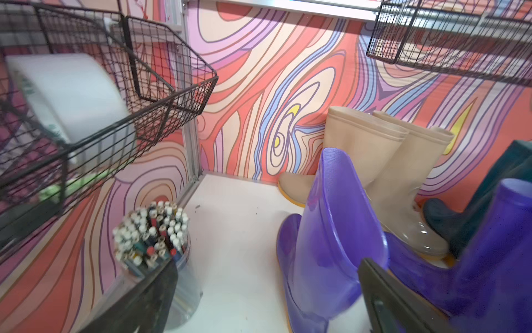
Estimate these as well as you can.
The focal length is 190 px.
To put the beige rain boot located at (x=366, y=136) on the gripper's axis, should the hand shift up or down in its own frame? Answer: You'd move down.
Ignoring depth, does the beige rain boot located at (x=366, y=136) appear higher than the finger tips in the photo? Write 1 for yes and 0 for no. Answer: 1.
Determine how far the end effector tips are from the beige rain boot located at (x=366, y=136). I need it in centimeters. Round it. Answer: roughly 37 cm
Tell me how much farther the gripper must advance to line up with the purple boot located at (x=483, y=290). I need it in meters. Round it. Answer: 0.10 m or so.
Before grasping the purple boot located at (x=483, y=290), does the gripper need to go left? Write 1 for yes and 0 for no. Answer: 0
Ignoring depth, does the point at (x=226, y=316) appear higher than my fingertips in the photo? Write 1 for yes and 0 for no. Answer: 0.
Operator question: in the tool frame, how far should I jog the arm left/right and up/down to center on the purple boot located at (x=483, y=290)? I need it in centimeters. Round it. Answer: Go 31 cm right and 18 cm down.
